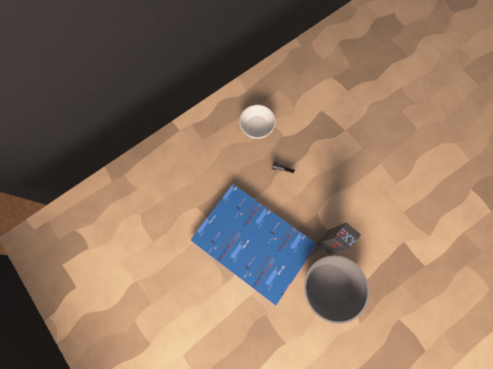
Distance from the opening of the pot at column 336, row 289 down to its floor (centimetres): 6.3 cm
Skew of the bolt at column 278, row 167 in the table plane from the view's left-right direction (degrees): 18°
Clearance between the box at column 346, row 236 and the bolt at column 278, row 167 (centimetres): 14.2 cm
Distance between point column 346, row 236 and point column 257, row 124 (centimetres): 33.3 cm
